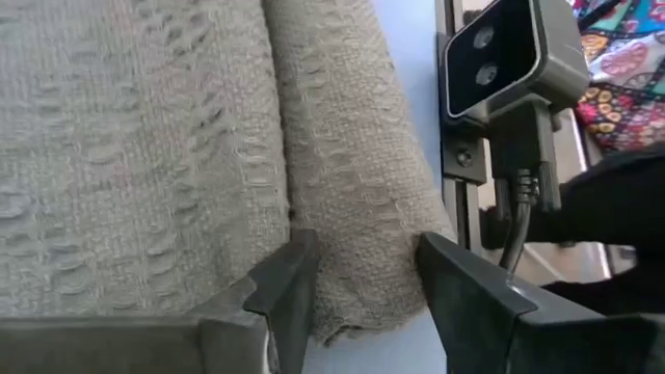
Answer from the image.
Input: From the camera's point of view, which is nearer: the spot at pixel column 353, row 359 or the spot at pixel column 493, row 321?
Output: The spot at pixel column 493, row 321
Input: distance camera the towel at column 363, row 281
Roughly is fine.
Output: 10 cm
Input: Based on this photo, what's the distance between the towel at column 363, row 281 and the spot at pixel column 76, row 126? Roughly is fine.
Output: 9 cm
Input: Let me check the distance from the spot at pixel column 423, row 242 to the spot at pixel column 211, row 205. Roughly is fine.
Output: 6 cm
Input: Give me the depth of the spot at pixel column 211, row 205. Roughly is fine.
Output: 10 cm
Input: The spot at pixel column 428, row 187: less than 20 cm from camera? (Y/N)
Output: Y
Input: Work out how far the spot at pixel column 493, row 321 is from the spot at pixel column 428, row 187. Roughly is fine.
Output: 5 cm
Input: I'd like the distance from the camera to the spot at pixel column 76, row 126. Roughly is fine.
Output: 9 cm
